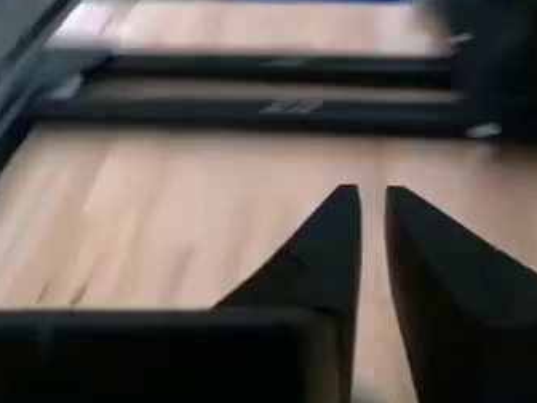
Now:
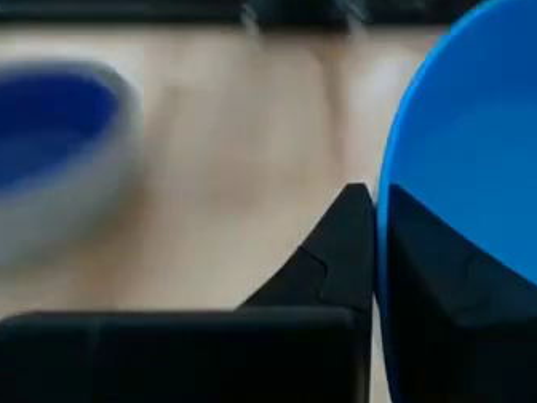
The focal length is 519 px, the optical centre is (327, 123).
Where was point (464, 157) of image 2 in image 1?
out of view
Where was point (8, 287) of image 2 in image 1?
out of view
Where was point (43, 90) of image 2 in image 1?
out of view
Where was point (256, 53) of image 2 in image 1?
[512, 203]
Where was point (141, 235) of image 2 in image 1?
out of view
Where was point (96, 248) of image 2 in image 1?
out of view
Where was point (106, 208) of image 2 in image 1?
out of view
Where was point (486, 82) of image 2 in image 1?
out of view
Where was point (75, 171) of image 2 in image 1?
out of view
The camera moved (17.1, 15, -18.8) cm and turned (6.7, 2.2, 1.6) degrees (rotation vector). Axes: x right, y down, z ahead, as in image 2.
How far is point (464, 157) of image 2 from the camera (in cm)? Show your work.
In image 1: out of view, so can't triangulate
Estimated depth ≈ 14.0 cm
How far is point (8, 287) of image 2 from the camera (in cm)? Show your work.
In image 1: out of view, so can't triangulate
Estimated depth ≈ 27.0 cm
